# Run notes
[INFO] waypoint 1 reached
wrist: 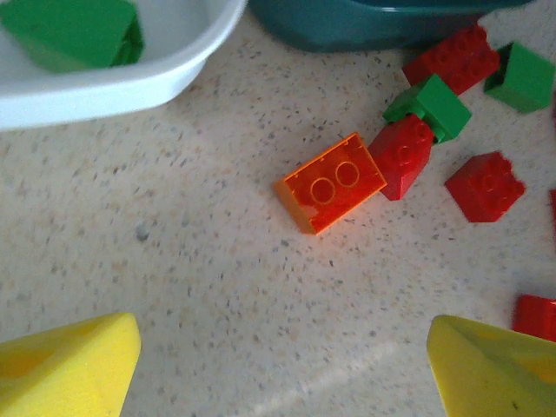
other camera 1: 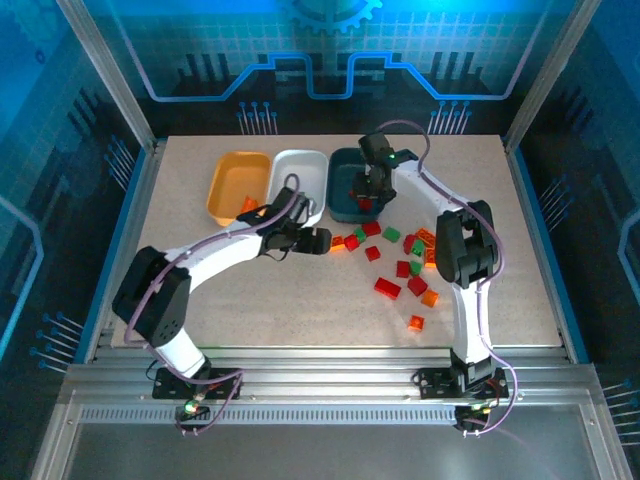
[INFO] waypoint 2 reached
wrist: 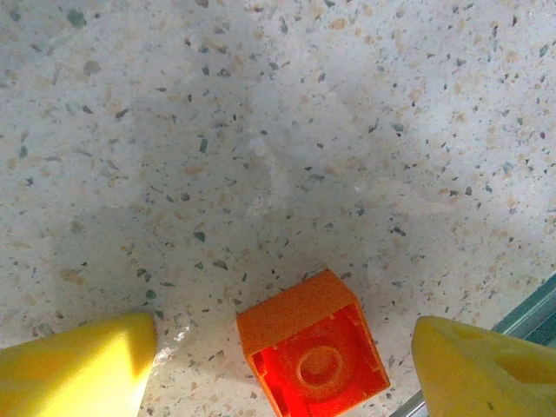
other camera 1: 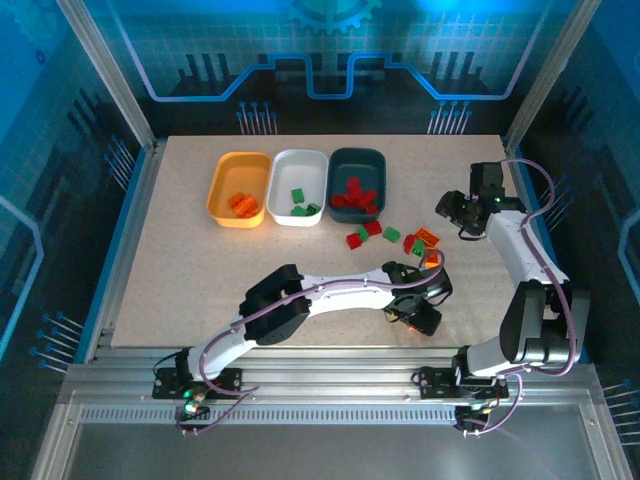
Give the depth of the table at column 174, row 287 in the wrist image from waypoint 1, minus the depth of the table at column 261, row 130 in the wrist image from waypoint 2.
0.076 metres.
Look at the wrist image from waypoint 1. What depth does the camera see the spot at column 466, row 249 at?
Approx. 0.214 metres.
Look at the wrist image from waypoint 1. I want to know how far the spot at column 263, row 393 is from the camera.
Approx. 0.175 metres.
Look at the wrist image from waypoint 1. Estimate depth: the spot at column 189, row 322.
Approx. 0.167 metres.
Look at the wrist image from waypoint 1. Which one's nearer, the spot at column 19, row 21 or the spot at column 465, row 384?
The spot at column 465, row 384.
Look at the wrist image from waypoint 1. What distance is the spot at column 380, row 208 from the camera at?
Approx. 0.198 metres.
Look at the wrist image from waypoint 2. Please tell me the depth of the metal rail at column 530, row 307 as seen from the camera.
Approx. 0.128 metres.
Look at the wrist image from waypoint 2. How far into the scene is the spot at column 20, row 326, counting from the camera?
Approx. 0.086 metres.
